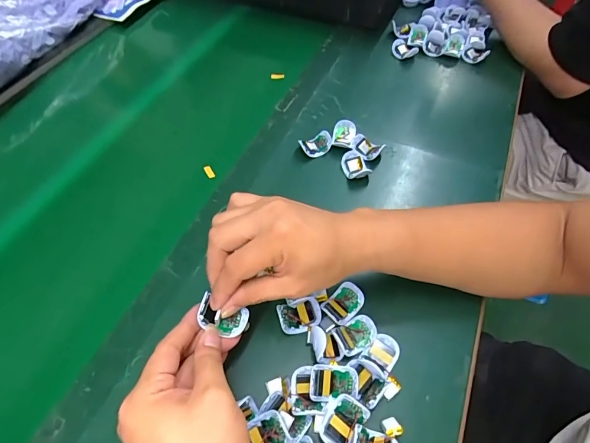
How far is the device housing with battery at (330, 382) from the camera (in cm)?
33.6
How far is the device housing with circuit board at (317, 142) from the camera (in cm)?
51.6
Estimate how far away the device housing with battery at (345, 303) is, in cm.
38.0
